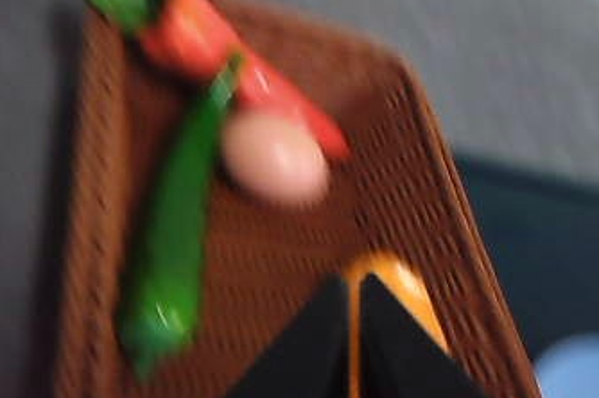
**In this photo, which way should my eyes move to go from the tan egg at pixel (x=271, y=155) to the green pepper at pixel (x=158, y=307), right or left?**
Left

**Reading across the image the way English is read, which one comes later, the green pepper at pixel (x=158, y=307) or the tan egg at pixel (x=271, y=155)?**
The tan egg

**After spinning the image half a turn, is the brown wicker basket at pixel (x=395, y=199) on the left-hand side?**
Yes

